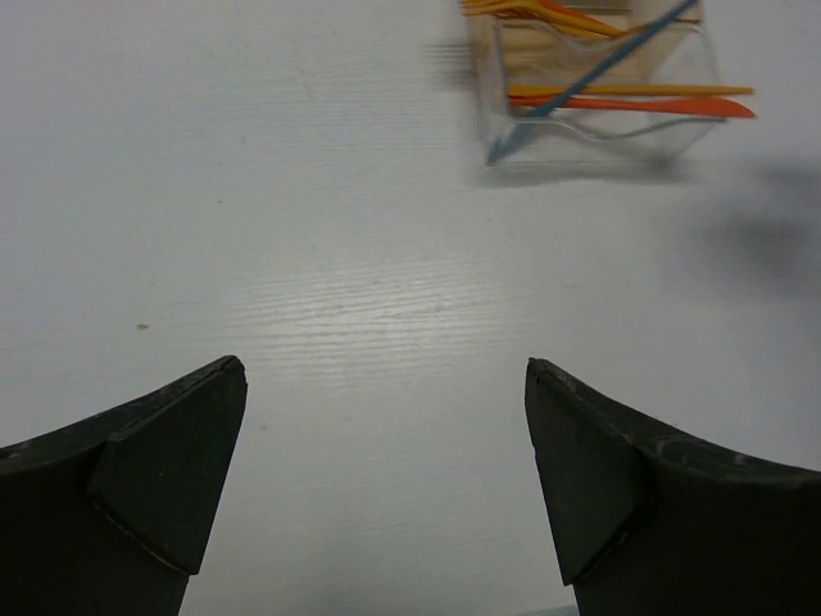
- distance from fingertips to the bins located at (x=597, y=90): 12.6 inches
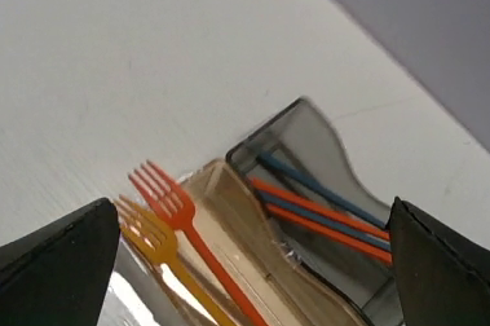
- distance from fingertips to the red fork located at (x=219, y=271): 7.4 inches
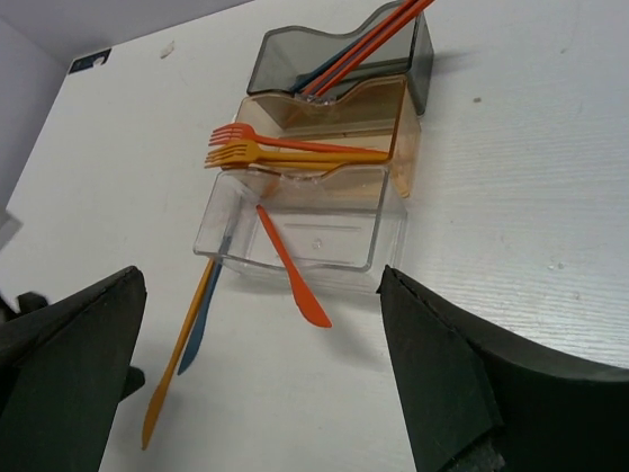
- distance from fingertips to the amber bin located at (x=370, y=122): 11.6 inches
